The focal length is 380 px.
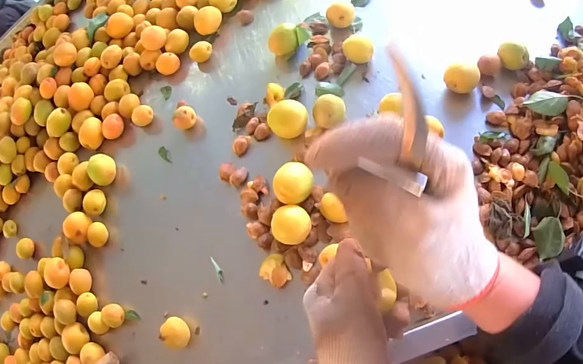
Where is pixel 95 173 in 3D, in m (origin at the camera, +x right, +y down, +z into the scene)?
(-0.293, -0.024, 0.516)

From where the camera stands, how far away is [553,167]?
0.35m

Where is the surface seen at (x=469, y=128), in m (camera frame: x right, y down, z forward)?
(0.232, -0.078, 0.468)

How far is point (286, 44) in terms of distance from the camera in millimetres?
509

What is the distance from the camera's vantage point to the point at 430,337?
1.042 ft

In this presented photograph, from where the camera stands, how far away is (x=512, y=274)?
20.1 cm

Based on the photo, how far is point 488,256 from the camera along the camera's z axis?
0.20 m

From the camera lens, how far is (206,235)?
1.553 ft

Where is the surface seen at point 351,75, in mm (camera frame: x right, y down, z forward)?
(76, -145, 502)

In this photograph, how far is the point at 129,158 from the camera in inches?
22.15

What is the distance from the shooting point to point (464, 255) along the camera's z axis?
0.18m

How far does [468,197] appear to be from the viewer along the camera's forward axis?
191mm
